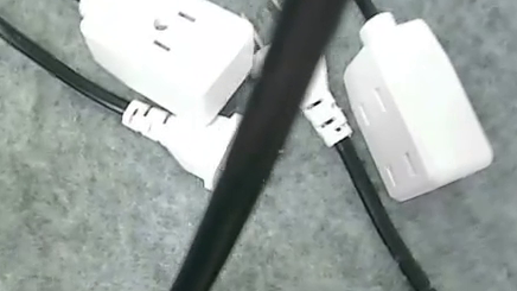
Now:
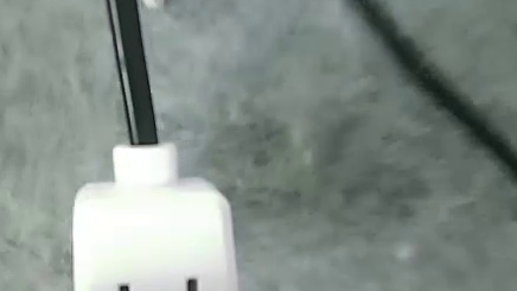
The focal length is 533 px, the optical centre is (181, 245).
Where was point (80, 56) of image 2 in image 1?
[134, 215]
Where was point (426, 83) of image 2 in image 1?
out of view
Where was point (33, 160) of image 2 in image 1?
out of view
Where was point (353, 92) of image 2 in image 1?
out of view
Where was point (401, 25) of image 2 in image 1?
[408, 250]
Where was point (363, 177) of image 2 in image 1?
out of view
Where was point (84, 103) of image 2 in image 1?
[127, 255]
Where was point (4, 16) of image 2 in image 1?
[77, 169]
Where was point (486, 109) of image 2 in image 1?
out of view
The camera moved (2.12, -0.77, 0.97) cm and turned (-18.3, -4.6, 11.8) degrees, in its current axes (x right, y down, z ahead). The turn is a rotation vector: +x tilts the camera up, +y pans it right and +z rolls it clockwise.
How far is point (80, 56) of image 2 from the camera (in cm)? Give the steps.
Match in image 1: (134, 215)
Lens distortion: small
Without the rotation = (134, 215) rotated by (18.3, 4.6, -11.8) degrees = (151, 43)
Parallax in x = 151 − 80 = 71 px
Pixels from centre = 151 − 181 = -30 px
Depth = (focal length × move right − pixels from centre × move ahead) / parallax = (533 × 2.12 − (-30) × 0.97) / 71 = (1129.96 − (-29.1)) / 71 = 1159.06 / 71 = 16.3 cm
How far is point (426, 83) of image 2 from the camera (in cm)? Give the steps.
Match in image 1: out of view, so can't triangulate
Depth by eye ≈ 16.0 cm
